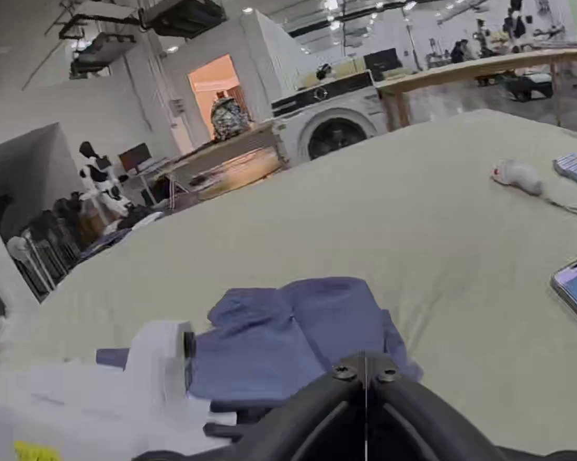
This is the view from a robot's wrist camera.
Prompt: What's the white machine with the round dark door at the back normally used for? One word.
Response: Laundry

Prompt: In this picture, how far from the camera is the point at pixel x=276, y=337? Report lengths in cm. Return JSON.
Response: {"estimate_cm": 34.3}

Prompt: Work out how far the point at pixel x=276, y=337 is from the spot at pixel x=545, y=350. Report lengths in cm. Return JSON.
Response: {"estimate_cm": 28.8}

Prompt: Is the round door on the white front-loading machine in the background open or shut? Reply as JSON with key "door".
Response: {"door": "shut"}

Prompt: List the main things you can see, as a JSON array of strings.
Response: ["blue cloth", "pale covered table", "black gripper", "white robot arm part", "front-loading washing machine", "small white object with a cord", "phone-like device at the right edge", "wooden-topped tables", "orange-lit doorway", "ceiling lights"]

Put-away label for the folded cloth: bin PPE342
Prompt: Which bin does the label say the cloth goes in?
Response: The cloth goes in bin PPE342.

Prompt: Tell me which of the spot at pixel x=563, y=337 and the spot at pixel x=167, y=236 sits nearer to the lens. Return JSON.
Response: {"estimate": "spot at pixel x=563, y=337"}

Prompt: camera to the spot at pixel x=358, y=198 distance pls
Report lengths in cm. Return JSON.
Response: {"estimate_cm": 64.6}

